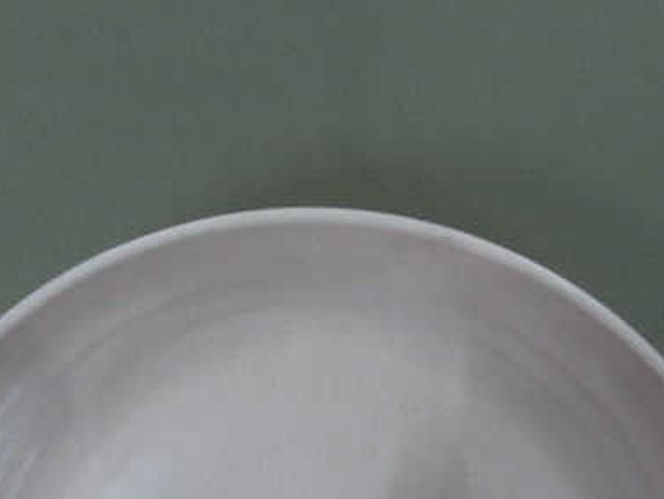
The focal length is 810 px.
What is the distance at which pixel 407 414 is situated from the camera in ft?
0.60

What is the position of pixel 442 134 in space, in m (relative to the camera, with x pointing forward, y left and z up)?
(0.188, -0.025, 0.026)

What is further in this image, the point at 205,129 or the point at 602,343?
the point at 205,129

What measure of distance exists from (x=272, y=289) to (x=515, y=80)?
0.240 ft

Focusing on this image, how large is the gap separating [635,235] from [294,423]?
0.09 metres

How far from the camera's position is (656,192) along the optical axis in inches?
7.30

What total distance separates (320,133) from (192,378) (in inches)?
2.53

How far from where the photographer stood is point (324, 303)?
0.18 metres

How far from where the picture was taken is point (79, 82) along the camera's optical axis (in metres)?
0.19

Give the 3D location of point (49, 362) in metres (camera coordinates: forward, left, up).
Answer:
(0.178, 0.062, -0.025)

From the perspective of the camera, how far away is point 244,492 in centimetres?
18.7

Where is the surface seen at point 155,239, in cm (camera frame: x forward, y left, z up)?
(16.7, 3.6, 0.2)

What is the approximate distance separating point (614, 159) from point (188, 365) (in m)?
0.11

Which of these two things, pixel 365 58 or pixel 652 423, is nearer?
pixel 652 423

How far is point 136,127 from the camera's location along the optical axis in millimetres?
192

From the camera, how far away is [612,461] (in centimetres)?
17.5

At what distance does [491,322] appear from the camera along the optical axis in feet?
0.57

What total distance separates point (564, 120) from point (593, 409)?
0.07 meters

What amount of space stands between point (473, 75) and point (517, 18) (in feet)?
0.05

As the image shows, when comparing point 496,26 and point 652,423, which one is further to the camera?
point 496,26

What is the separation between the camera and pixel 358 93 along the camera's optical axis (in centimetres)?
18.9
